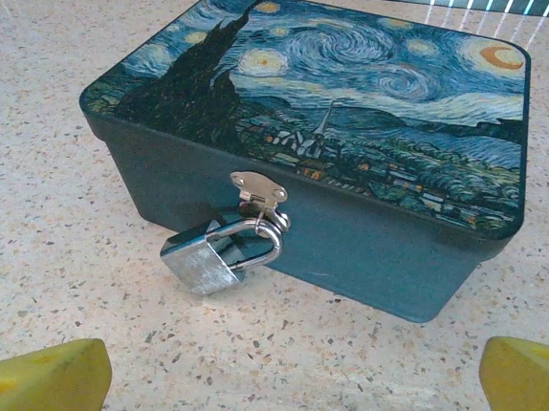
The blue swirl-painted box at pixel <363, 90> is roughly 16.9 cm across.
Seen from the camera, the blue swirl-painted box at pixel <363, 90> lies at a depth of 15.6 cm.
The distance from the blue swirl-painted box at pixel <363, 90> to the small silver padlock at pixel <215, 259> is 9.5 cm.
Measured from the camera, the small silver padlock at pixel <215, 259> is 16.0 cm away.
